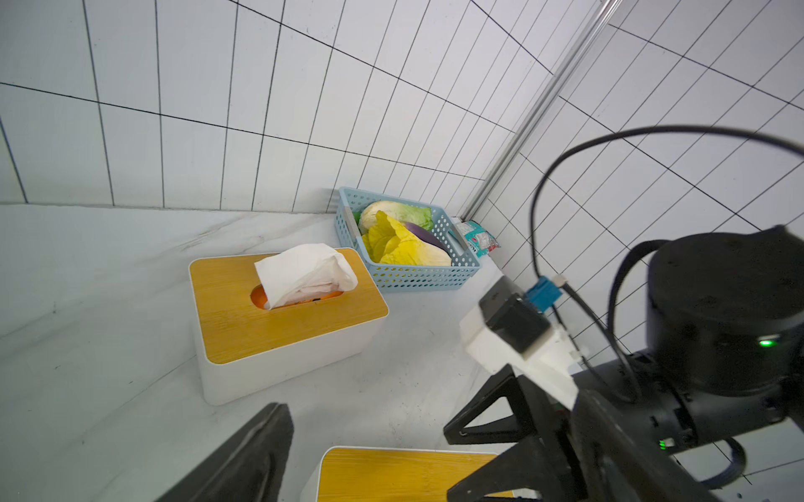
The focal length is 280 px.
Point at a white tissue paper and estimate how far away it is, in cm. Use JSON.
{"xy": [311, 270], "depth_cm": 31.5}
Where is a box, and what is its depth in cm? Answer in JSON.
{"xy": [258, 347], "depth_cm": 28.4}
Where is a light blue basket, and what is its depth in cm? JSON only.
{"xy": [395, 277], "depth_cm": 52.3}
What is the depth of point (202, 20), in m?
0.356
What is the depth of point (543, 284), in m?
0.152
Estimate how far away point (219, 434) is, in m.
0.297
